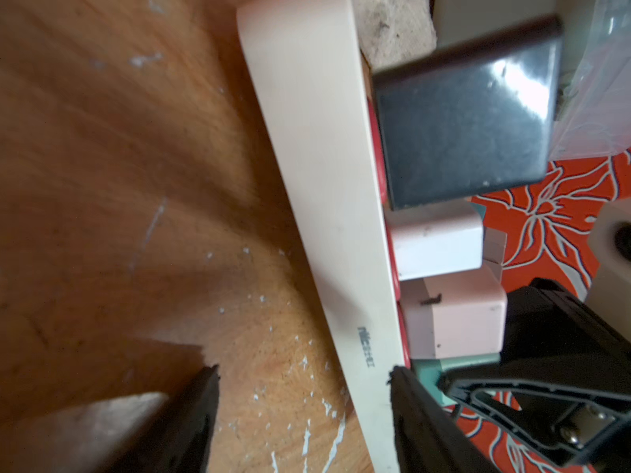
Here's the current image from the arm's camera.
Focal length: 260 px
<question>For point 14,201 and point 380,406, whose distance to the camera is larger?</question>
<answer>Probably point 380,406.</answer>
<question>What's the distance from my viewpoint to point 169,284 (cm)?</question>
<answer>Somewhere near 7.8cm.</answer>
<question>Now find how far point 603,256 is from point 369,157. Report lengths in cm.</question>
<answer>Somewhere around 14.8cm.</answer>
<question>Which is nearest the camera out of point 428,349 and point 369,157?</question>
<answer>The nearer one is point 369,157.</answer>
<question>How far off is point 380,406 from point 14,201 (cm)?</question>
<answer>They're about 16.0cm apart.</answer>
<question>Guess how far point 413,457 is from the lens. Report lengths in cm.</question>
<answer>Looks like 8.3cm.</answer>
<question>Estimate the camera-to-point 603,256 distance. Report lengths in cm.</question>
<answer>Its depth is about 14.3cm.</answer>
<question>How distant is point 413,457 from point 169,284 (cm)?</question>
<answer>That's roughly 8.8cm.</answer>
